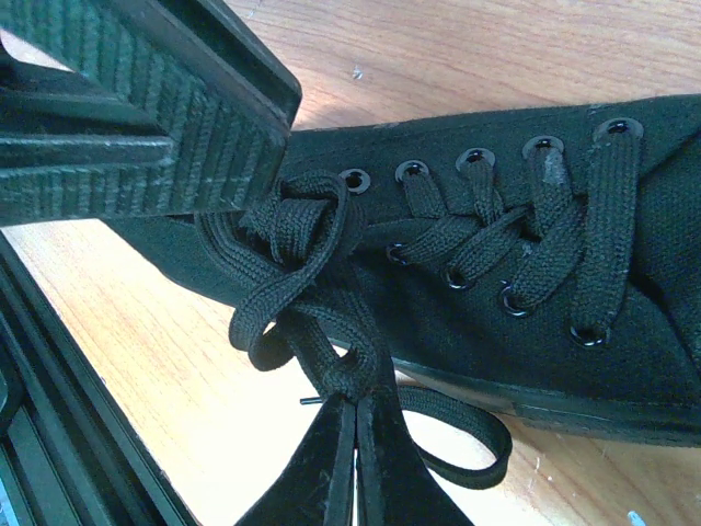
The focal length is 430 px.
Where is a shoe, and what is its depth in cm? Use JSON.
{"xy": [531, 240], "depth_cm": 10.2}
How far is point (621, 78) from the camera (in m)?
0.141
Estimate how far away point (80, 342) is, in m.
0.249
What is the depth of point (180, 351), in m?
0.211
